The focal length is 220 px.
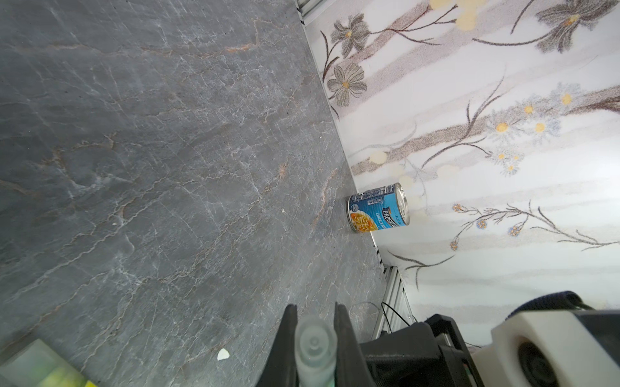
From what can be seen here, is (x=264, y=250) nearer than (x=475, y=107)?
Yes

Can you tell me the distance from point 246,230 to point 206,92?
6.14 inches

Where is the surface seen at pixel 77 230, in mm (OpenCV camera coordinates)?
(-158, 24, 143)

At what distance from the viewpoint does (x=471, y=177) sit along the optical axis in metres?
0.510

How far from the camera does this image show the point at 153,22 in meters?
0.215

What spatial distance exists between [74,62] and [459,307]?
834mm

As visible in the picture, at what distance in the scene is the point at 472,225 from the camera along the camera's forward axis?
538mm

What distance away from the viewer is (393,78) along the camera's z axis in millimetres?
527

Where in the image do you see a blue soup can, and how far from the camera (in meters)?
(377, 208), 0.433 meters

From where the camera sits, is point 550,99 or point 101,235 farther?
point 550,99

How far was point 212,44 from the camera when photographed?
27.1 centimetres

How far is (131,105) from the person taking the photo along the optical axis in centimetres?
18.4

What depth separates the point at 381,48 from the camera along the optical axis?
0.522 metres

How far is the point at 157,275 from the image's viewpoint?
17.2 cm

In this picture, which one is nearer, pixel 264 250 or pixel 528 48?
pixel 264 250

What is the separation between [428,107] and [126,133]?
0.552m

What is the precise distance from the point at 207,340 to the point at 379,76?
1.907 ft

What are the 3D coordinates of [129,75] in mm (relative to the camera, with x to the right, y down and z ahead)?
(-163, -94, 188)
